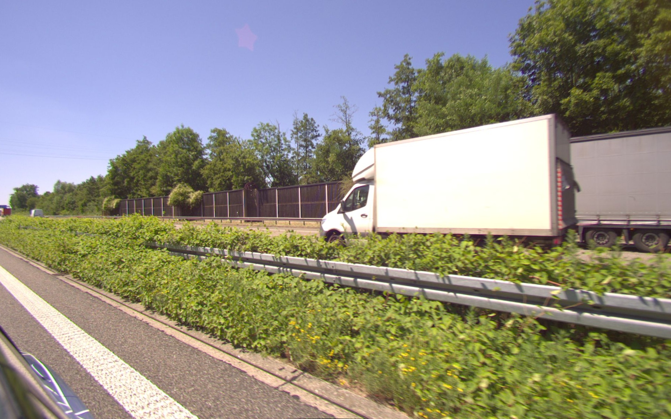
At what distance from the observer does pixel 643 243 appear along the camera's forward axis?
622cm

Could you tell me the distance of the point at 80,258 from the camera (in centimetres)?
946

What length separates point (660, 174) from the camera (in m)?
5.79

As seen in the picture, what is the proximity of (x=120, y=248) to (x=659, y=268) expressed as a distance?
32.6ft

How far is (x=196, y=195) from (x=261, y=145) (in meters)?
12.3

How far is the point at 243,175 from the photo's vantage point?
44.3 metres

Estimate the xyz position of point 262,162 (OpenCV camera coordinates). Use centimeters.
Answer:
(-790, -519, 4063)

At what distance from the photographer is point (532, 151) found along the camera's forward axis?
702 cm

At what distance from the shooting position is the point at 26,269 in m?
9.48

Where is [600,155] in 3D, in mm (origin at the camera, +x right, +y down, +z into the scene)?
(4883, -929, 6299)

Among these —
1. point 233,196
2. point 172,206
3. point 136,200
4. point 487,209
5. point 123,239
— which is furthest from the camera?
point 136,200

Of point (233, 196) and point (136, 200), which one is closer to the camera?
point (233, 196)

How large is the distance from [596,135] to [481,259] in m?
4.46

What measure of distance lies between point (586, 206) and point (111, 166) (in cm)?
8260

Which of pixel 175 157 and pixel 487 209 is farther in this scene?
pixel 175 157

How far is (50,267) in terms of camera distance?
9.86 metres

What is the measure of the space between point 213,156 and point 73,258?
43045 mm

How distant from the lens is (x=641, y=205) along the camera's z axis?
234 inches

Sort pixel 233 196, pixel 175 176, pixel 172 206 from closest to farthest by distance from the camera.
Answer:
pixel 233 196 → pixel 172 206 → pixel 175 176

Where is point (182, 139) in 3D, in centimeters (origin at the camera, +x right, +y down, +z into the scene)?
(-2262, -1018, 5338)

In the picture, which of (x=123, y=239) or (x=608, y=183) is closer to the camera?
(x=608, y=183)

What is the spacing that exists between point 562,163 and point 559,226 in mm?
1182

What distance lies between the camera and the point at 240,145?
159 feet
